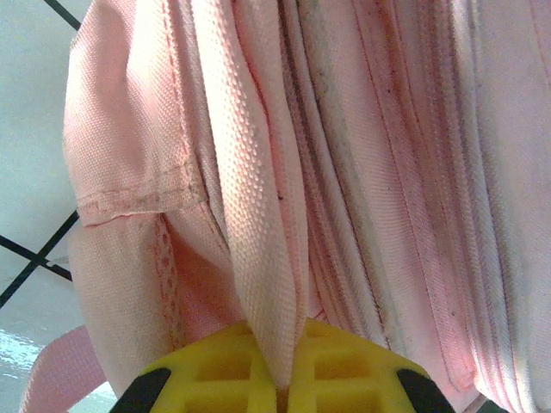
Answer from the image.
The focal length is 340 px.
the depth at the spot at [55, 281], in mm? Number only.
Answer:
173
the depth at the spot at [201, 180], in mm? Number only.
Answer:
80
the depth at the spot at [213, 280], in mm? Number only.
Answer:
90
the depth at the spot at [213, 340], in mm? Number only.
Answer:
76
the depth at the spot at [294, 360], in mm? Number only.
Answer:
66
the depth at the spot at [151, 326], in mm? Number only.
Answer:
85
